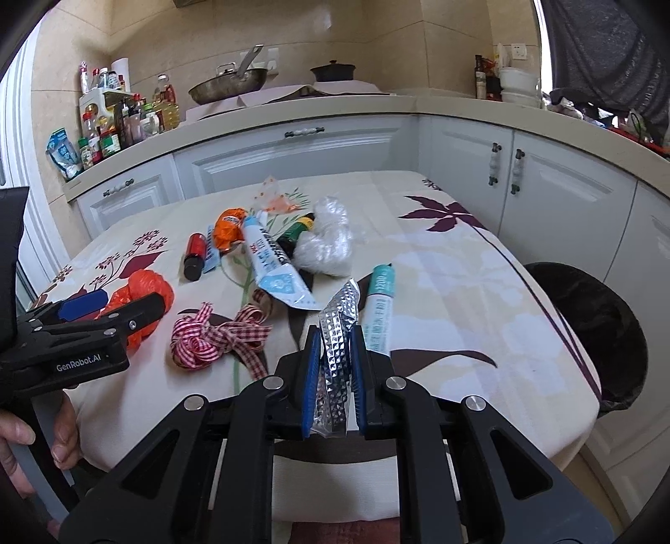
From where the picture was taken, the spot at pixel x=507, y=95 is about 68.5 centimetres away.
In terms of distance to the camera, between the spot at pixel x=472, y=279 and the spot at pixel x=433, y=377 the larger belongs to the spot at pixel x=472, y=279.
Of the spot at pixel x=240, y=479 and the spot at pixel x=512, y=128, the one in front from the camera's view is the spot at pixel x=240, y=479.
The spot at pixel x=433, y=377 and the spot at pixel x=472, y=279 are 10.6 centimetres apart.
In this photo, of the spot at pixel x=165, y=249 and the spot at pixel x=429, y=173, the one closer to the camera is the spot at pixel x=165, y=249.
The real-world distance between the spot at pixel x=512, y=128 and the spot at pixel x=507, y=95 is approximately 49.8 centimetres.
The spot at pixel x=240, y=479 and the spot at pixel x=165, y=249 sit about 35.8 centimetres from each other.
